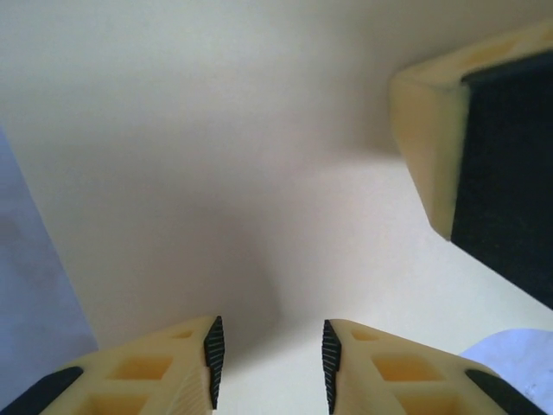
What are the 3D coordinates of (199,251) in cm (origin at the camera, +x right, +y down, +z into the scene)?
(-2.0, 1.1, 9.4)

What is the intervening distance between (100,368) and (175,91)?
0.213 ft

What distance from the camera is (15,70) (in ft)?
0.244

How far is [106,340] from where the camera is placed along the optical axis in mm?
88

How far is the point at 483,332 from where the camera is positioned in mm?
140

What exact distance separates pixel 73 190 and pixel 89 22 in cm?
3.9

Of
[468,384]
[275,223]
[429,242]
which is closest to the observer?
[468,384]

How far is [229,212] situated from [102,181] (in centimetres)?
3.3

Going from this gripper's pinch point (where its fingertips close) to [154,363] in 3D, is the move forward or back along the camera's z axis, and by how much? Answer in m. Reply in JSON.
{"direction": "back", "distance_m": 0.023}

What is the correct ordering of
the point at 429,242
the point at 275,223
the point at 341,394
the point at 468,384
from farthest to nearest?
the point at 429,242
the point at 275,223
the point at 341,394
the point at 468,384

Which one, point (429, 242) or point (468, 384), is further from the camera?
point (429, 242)

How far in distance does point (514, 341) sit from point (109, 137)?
0.178 metres

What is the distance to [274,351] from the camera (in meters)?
0.104

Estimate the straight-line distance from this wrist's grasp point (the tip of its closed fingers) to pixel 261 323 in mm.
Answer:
9

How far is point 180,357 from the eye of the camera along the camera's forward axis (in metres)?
0.068

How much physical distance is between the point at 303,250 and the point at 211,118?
4.7cm

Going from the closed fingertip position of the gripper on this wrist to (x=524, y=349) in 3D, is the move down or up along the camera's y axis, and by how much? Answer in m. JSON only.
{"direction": "down", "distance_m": 0.029}

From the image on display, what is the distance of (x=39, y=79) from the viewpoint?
76 mm

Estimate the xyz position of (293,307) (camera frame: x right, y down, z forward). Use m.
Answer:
(0.007, 0.030, 0.106)

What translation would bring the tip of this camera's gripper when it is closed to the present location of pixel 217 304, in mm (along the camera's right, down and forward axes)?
(-16, -7, 4)

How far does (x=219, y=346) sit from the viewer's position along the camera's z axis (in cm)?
9.2

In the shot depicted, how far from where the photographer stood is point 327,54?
3.94 inches

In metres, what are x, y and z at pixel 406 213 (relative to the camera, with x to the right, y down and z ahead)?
(0.047, 0.001, 0.118)

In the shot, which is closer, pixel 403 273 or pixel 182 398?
pixel 182 398

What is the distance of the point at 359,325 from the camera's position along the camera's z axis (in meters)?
0.084

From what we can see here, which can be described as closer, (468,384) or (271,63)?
(468,384)

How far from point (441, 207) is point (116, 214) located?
7.6cm
